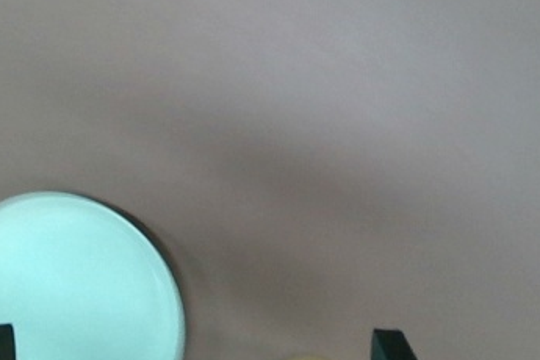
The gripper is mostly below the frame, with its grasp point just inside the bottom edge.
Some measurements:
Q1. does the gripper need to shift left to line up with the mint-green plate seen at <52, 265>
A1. yes

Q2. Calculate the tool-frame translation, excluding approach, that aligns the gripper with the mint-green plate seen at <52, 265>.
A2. left 13.5 centimetres and down 9.1 centimetres

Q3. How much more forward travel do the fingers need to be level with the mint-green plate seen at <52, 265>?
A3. 31.4 centimetres

